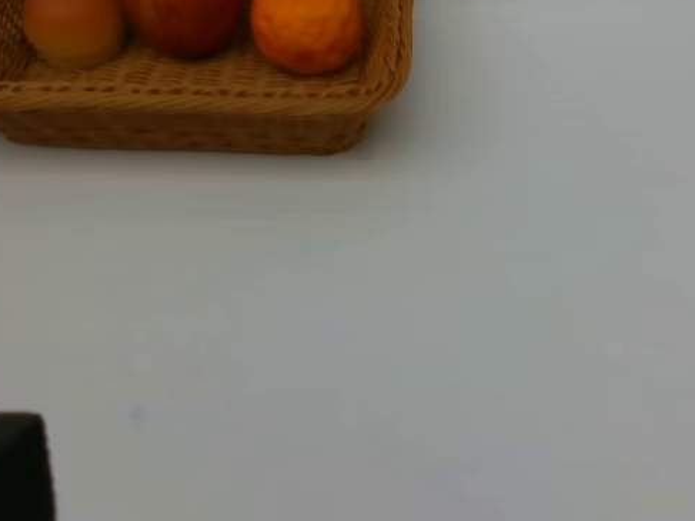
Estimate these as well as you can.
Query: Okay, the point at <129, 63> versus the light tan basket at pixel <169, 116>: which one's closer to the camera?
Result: The light tan basket at pixel <169, 116>
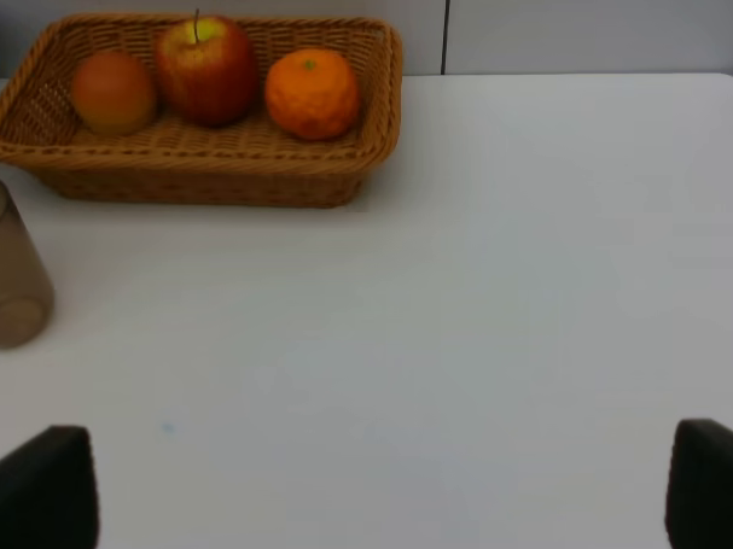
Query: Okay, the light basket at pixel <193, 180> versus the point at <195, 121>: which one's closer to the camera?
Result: The light basket at pixel <193, 180>
